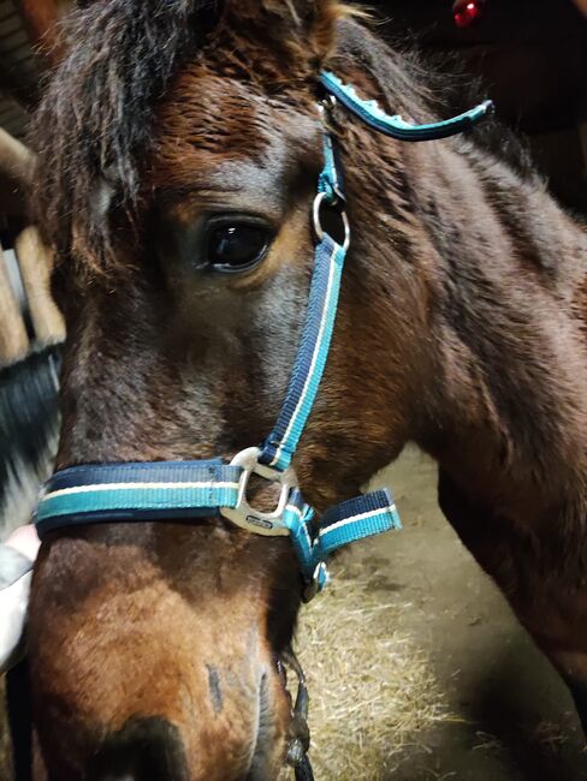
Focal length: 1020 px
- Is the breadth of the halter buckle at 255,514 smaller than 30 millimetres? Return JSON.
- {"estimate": false}
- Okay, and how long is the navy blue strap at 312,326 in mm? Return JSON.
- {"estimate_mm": 228}
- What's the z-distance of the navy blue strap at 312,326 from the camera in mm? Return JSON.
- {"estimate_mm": 690}
